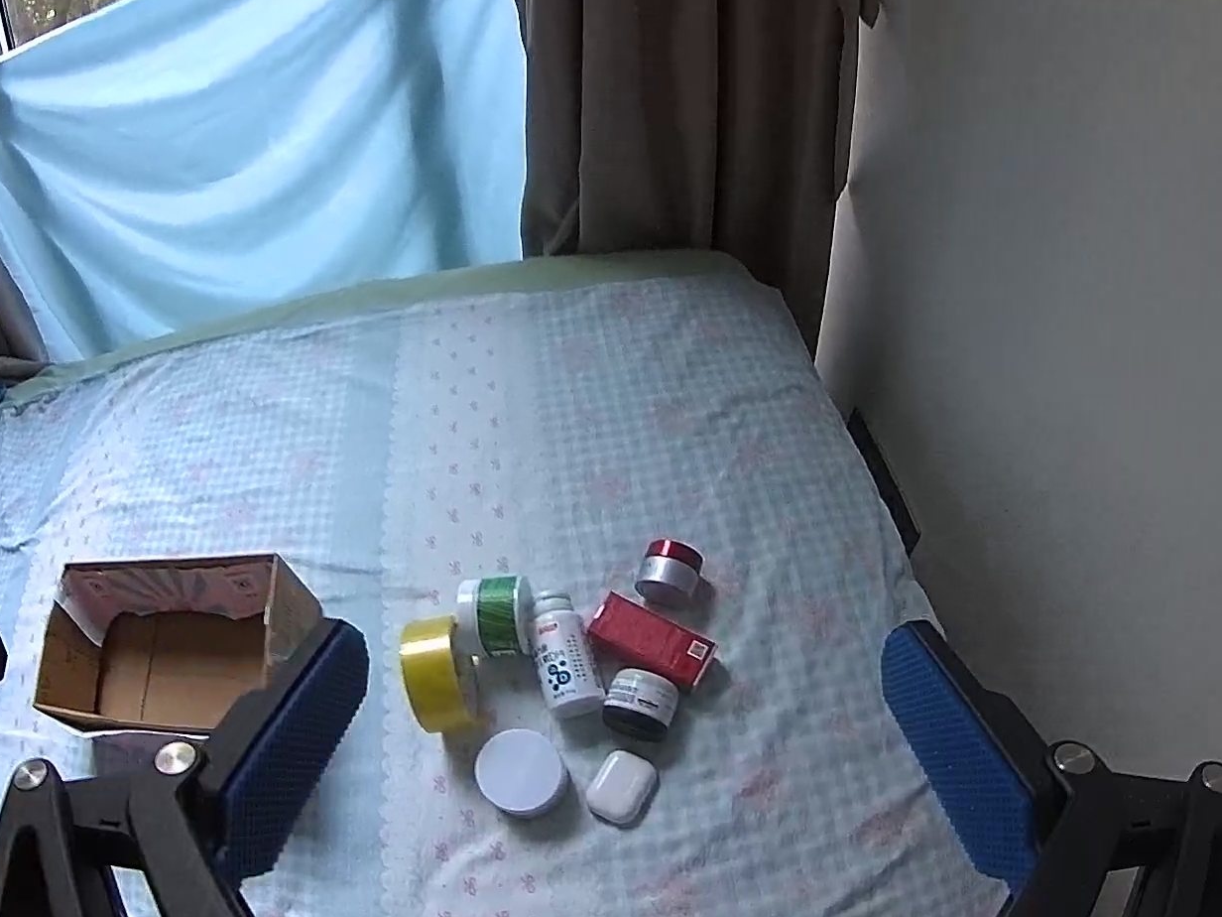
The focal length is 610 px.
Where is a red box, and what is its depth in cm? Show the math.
Position in the image: (623, 627)
Edge pixels: (593, 615), (705, 670)
Size in the image = √((705 − 593)² + (670 − 615)²) = 125 px
Actual size ≈ 10.0 cm
Depth = focal length × actual size ÷ size in the image = 610 × 10.0 ÷ 125 = 48.8 cm
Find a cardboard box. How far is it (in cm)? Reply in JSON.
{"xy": [155, 641], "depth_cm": 48.3}
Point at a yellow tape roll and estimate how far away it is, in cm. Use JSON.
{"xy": [435, 668], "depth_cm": 40.9}
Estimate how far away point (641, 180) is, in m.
0.80
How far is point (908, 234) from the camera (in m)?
0.67
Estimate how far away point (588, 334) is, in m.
0.74
